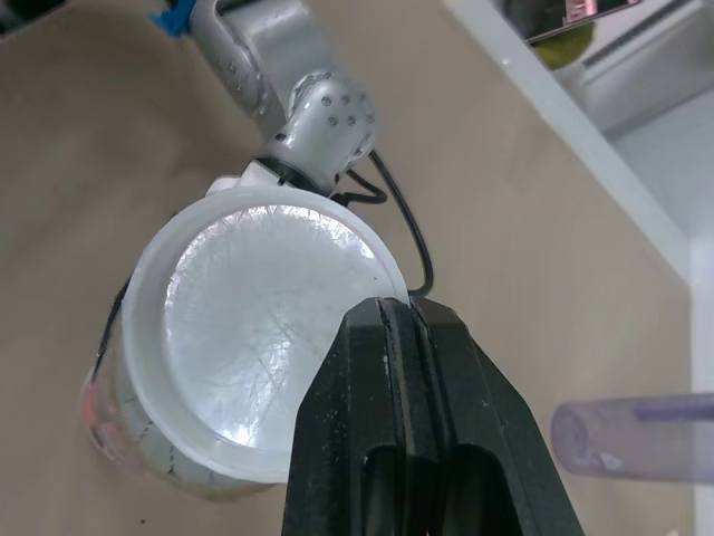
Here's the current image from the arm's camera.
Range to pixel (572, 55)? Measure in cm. 72.0 centimeters, roughly.
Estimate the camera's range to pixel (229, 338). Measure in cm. 10.5 centimeters, roughly.
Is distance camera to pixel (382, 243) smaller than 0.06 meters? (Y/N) N.
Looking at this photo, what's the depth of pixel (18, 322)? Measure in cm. Looks like 21.0 centimeters.
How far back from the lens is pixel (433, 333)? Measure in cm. It's roughly 7.4 centimeters from the lens.
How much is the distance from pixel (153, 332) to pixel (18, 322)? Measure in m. Best guess: 0.161 meters.
